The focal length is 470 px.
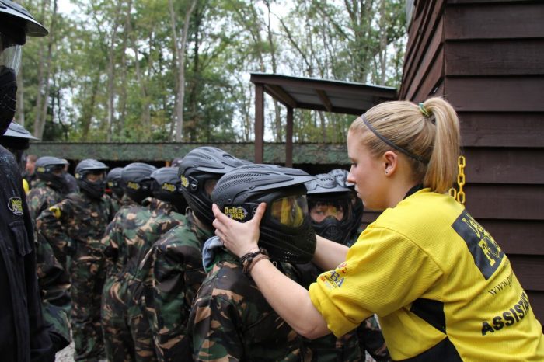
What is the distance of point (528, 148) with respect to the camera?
11.7 ft

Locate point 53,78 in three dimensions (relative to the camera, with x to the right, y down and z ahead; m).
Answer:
(-19.57, -9.14, 41.66)

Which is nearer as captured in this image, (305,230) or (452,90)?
(305,230)

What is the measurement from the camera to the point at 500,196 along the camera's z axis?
11.8ft

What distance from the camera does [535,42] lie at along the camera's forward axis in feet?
11.8

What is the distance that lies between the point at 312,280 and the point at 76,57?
38.6 metres

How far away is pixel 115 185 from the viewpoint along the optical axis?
8.34m

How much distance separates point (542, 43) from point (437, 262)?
2.73 meters

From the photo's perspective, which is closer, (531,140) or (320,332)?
(320,332)

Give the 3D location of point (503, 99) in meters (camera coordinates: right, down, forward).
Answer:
(1.80, -0.63, 3.61)

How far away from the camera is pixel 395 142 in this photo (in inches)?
76.9

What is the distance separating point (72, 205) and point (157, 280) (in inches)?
193

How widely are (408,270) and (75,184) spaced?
357 inches

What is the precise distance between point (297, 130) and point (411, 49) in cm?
2688

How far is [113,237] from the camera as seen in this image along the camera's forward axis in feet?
17.9

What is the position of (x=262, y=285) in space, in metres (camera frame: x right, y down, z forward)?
(-0.04, 0.45, 2.01)

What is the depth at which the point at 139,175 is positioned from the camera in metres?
6.41

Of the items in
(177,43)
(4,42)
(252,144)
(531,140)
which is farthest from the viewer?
(177,43)

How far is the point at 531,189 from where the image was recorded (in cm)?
356

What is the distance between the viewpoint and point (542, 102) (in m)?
3.55

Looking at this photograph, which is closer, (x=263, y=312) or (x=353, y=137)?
(x=353, y=137)

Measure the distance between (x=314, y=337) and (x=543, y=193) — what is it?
2579 mm

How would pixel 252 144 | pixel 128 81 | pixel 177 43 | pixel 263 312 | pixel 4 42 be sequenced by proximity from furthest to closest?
pixel 128 81 > pixel 177 43 > pixel 252 144 > pixel 263 312 > pixel 4 42
